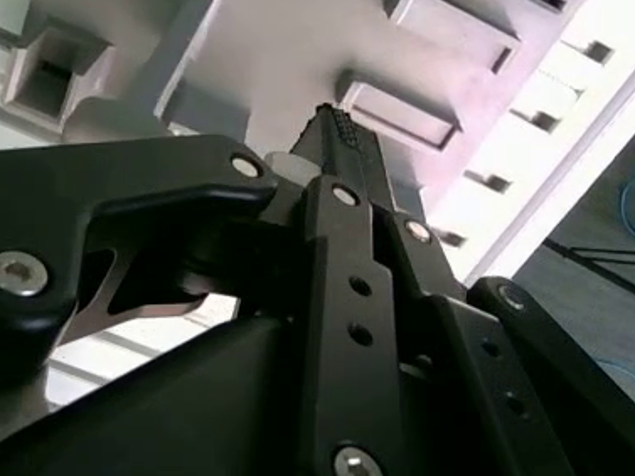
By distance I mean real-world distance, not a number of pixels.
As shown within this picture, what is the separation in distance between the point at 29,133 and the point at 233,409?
29.6 centimetres

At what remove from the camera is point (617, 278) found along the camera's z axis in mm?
1200

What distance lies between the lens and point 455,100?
31.0 cm

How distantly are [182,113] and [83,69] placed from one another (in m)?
0.045

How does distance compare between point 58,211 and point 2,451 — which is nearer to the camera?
point 2,451

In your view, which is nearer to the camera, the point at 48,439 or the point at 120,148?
the point at 48,439

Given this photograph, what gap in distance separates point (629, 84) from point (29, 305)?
1.028 ft

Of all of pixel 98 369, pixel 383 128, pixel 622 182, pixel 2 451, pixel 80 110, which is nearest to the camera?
pixel 2 451

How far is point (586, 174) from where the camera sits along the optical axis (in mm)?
341

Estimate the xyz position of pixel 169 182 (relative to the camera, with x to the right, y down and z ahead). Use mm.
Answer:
(-23, -9, 102)

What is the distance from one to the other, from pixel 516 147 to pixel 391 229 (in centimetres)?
22.6

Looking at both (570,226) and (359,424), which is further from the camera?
(570,226)

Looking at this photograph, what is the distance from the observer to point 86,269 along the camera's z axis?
0.317 ft

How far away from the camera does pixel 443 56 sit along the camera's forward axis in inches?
11.69

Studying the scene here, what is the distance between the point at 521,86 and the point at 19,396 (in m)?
0.278

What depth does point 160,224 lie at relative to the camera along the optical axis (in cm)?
10.2

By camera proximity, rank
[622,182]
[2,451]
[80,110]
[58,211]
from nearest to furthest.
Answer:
[2,451] → [58,211] → [80,110] → [622,182]

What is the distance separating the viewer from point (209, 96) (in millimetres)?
307

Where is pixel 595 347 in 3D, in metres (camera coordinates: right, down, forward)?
(0.638, 0.250, 1.577)

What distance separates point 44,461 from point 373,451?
0.032 m

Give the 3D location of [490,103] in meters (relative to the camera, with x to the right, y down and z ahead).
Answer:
(0.081, -0.063, 0.311)

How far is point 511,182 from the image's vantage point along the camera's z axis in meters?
0.345

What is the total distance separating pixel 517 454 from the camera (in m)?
0.080
